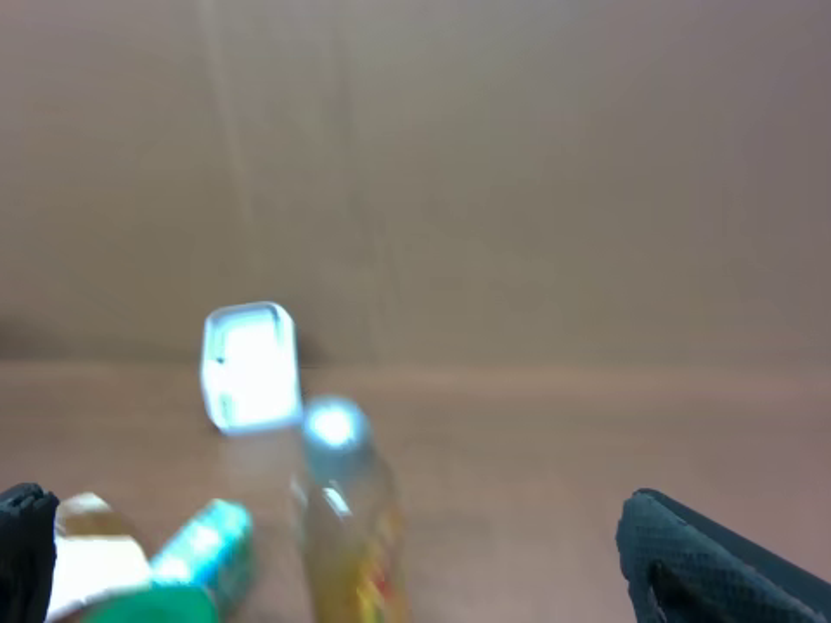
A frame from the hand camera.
Operator: For alignment with the green-lidded container @ (180, 597), is a left correction of the hand required?
Robot: yes
Operator: Before approaching the yellow bottle, how far must I move horizontally and vertically to be lined up? (in centimetres) A rough figure will do.
Robot: left by 0, then down by 12
Operator: Depth estimate for the yellow bottle, please. (in centimetres) A rough figure will do. Number only.
Robot: 25
